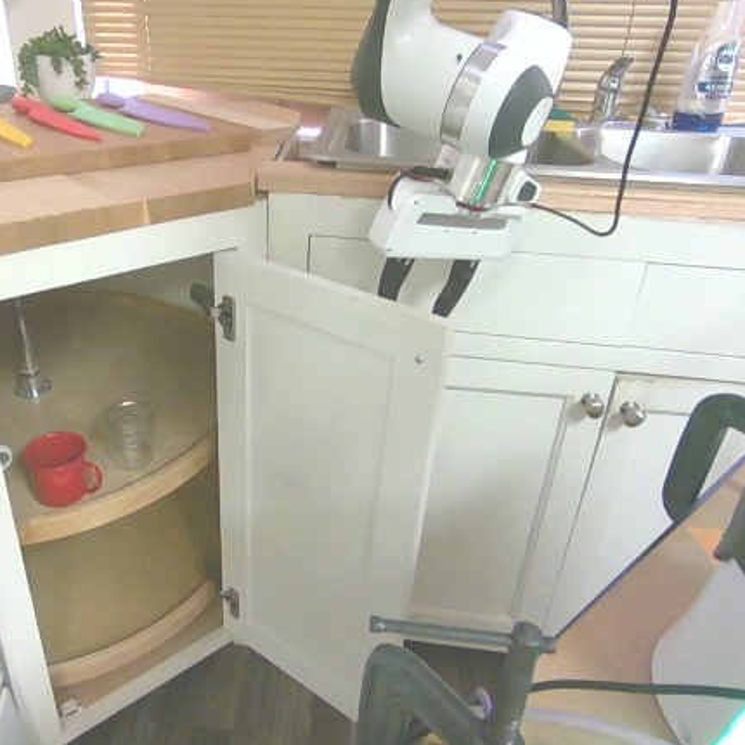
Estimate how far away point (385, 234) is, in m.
0.697
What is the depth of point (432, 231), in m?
0.718
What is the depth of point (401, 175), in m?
0.675
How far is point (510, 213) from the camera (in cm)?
76.0
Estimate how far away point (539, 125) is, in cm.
59.8
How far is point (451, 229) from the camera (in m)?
0.731
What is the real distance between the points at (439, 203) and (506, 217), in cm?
11.3
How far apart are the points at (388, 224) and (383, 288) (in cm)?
9.8
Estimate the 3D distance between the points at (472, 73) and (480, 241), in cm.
23.4
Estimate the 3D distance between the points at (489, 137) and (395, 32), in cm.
12.2
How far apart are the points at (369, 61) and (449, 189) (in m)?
0.169
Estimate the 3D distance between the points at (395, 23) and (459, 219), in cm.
22.8
